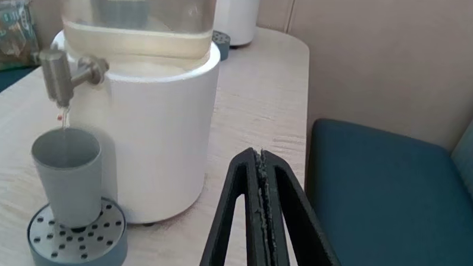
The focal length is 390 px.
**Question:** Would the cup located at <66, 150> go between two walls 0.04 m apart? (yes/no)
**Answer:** No.

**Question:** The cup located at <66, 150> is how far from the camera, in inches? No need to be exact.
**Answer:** Roughly 19 in.

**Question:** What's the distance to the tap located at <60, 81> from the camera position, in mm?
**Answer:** Roughly 394 mm.

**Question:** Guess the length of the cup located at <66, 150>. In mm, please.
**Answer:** Roughly 125 mm.

